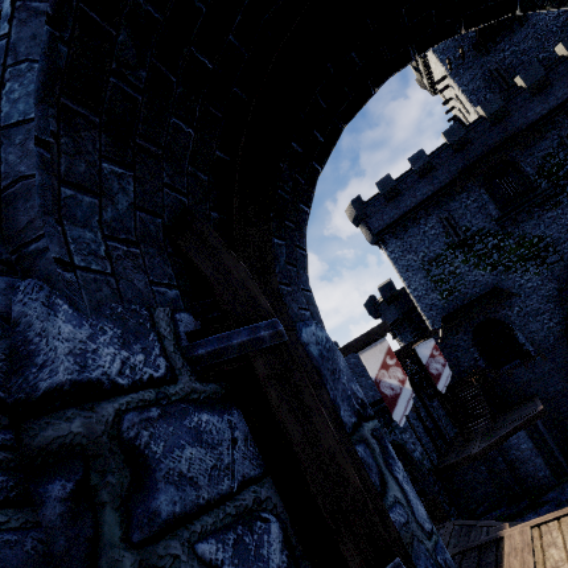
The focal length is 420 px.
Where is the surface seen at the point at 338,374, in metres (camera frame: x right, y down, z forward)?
(0.40, 0.65, 2.93)

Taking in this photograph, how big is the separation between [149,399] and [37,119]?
3.49 ft

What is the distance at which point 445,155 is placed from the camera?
3246 cm

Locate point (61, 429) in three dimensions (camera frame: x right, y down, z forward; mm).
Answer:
(-646, 434, 1248)

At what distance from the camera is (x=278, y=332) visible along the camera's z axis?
2011 mm

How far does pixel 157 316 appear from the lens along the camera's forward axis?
177 cm

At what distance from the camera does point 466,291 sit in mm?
30748

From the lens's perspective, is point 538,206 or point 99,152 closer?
point 99,152

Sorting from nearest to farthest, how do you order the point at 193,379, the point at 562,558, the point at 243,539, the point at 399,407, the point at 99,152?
the point at 243,539, the point at 193,379, the point at 99,152, the point at 562,558, the point at 399,407

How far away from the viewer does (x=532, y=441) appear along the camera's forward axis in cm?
2078

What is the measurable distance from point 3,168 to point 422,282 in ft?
108

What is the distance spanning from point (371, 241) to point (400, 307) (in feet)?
23.0

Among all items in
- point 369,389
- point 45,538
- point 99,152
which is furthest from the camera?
point 369,389

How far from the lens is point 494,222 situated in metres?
30.5

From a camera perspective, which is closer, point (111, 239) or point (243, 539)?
point (243, 539)

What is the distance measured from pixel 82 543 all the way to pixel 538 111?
36215mm

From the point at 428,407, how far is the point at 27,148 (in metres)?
27.5

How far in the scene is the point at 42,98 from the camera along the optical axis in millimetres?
1658

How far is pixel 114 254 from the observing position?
1.75 meters

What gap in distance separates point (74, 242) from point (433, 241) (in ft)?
109

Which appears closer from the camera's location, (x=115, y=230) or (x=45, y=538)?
(x=45, y=538)

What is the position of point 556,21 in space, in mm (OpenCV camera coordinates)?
(22324, -21065, 35325)

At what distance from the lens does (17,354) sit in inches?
55.1
